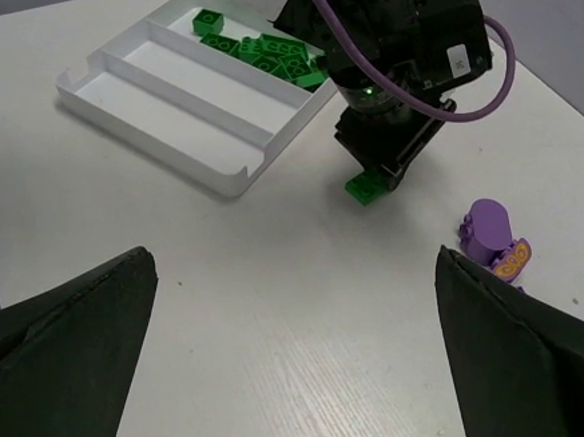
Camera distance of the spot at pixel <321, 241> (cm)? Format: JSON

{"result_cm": 53.3}

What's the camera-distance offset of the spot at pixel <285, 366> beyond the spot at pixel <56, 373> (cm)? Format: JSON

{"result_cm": 35.7}

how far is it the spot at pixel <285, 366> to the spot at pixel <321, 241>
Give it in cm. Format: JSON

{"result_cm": 13.5}

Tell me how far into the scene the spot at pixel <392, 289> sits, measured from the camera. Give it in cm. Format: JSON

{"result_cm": 50.3}

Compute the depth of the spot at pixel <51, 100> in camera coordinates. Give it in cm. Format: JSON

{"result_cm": 63.9}

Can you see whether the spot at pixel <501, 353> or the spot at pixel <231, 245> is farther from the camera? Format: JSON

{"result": "spot at pixel <231, 245>"}

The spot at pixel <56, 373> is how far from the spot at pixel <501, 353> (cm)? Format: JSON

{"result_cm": 8.3}

